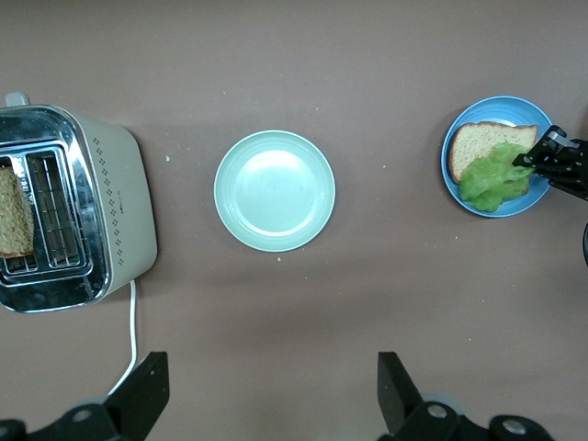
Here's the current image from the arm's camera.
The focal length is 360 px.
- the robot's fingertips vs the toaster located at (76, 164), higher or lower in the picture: lower
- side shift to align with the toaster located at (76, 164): left 25 cm
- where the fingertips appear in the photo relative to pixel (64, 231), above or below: below
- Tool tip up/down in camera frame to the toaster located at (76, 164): up
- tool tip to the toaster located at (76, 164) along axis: 27 cm
